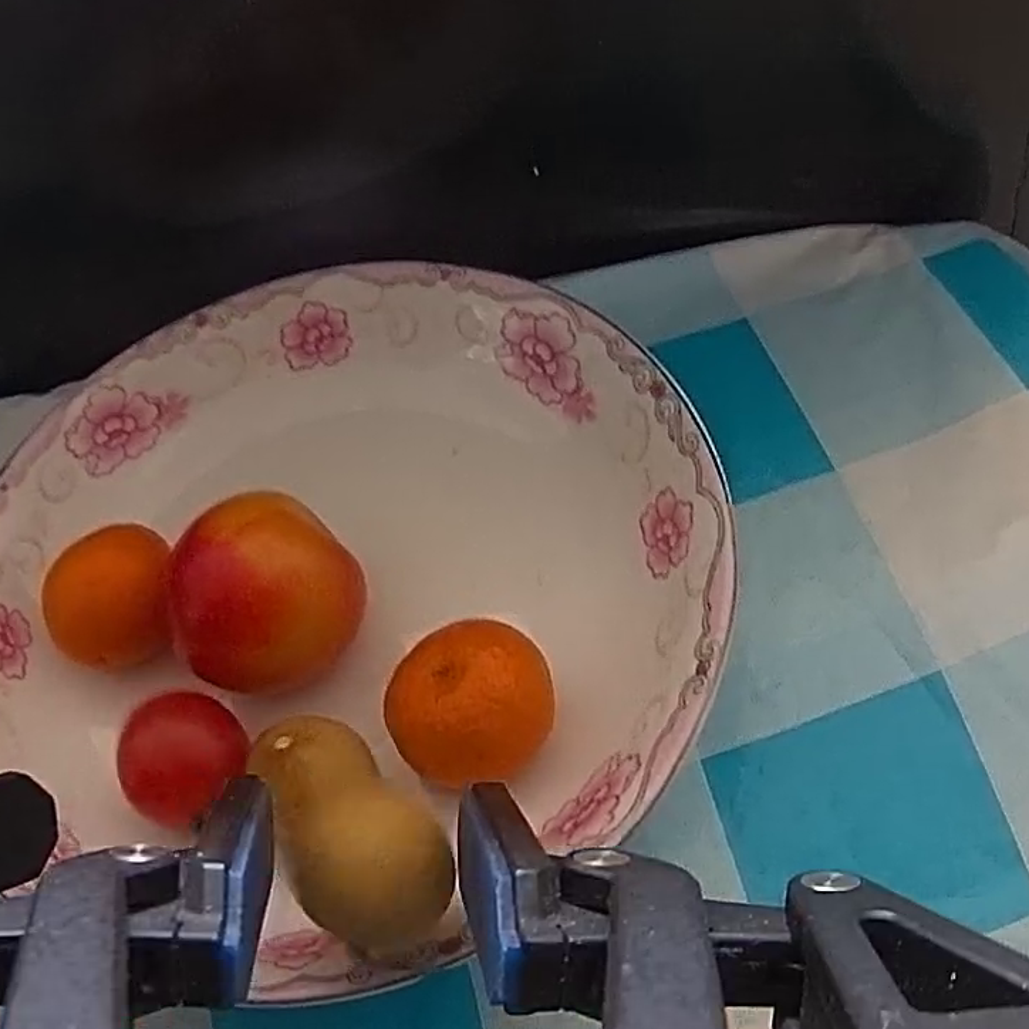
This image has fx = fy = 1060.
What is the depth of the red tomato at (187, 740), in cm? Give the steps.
True size ≈ 2.8 cm
Edge pixels: (131, 802), (221, 704)
Size in pixels = √((221 − 131)² + (802 − 704)²) = 133 px
Depth = focal length × true size ÷ size in pixels = 1060 × 2.8 ÷ 133 = 22.3 cm
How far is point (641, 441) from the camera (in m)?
0.224
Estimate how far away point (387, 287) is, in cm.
26.6
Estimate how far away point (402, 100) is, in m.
0.241
